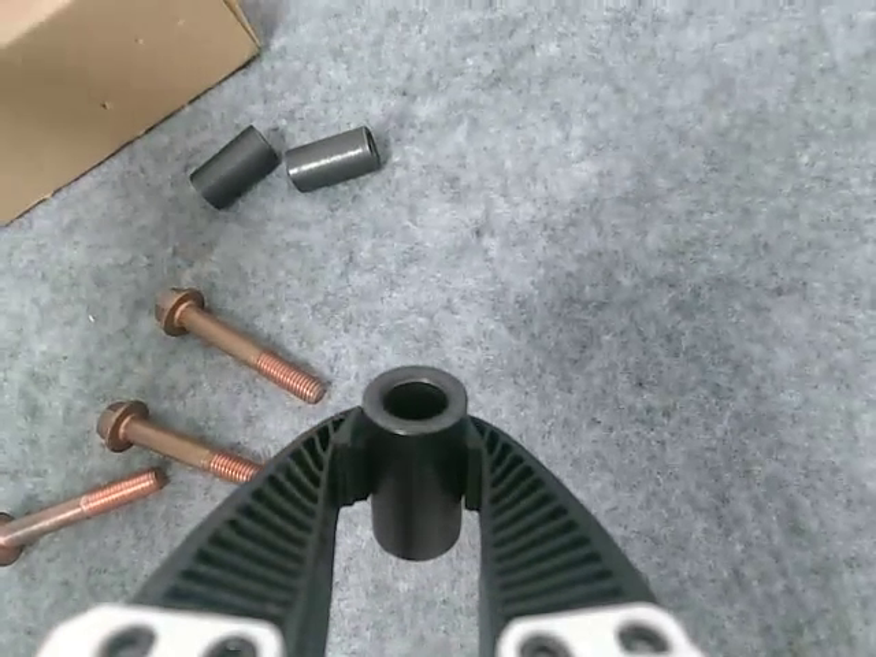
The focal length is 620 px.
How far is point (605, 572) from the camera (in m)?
0.087
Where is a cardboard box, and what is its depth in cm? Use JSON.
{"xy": [96, 71], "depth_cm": 24.4}
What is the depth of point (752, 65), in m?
0.237
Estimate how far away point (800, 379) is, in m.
0.207
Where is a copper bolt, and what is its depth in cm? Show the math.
Pixel: (181, 314)
Endpoints: (157, 300), (316, 377)
Size in the image = sqrt((316 - 157)^2 + (377 - 300)^2) = 177 px
Physical size ≈ 7.0 cm
Depth = focal length * physical size / size in the image = 620 * 7.0 / 177 = 24.5 cm
